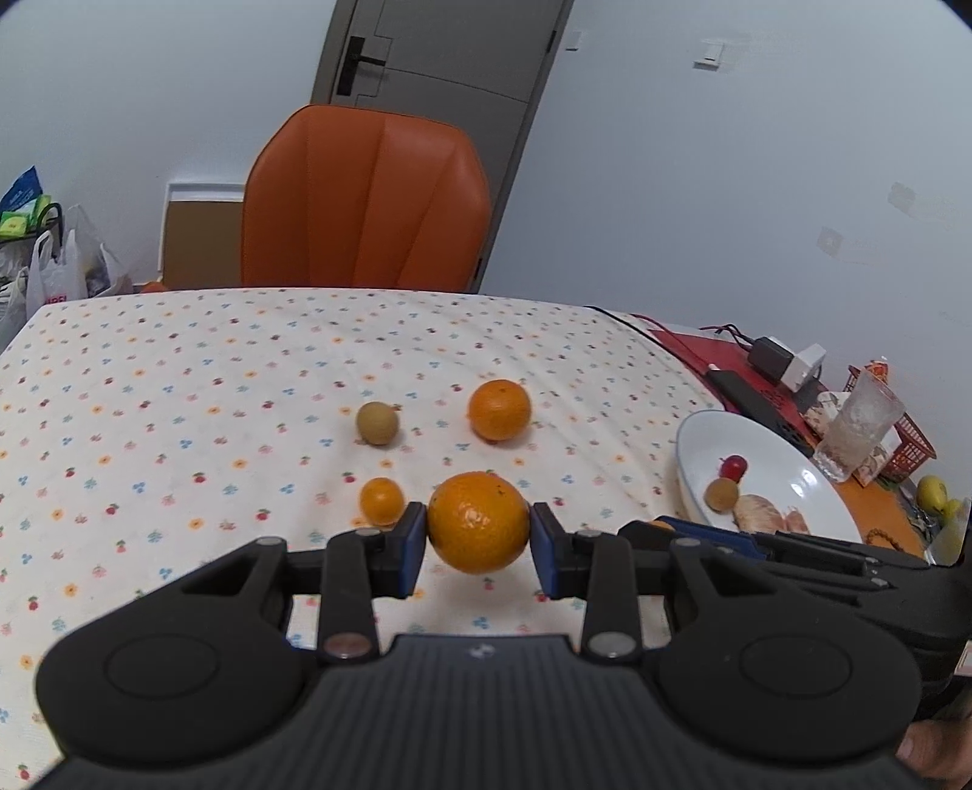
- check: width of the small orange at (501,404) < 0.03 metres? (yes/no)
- no
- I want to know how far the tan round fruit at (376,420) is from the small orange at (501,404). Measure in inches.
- 3.2 inches
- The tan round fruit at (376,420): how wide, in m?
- 0.027 metres
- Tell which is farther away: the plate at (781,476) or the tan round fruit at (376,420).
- the plate
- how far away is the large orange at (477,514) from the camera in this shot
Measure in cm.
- 13.9 centimetres
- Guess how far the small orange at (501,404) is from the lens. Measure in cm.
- 29.7 centimetres
